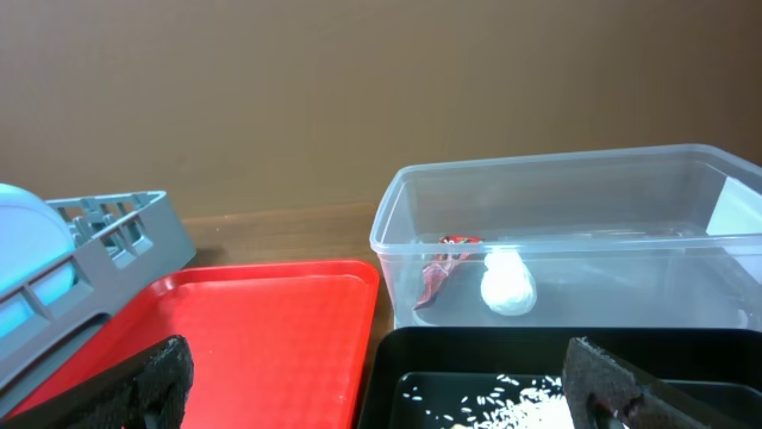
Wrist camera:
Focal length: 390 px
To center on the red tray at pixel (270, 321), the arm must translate left.
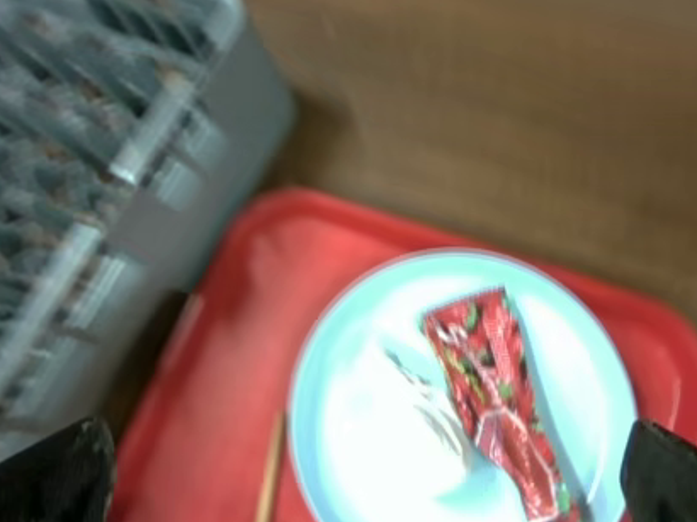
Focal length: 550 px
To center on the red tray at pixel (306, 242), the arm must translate left.
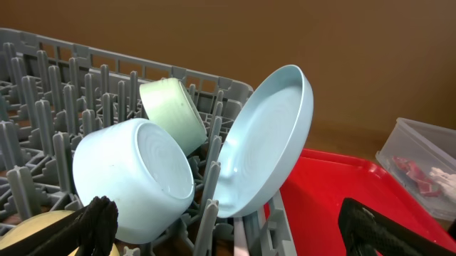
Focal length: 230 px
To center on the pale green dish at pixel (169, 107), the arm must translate left.
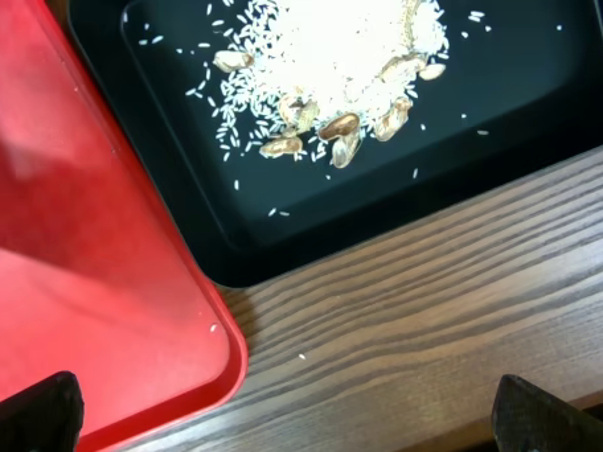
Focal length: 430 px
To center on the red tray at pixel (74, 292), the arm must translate left.
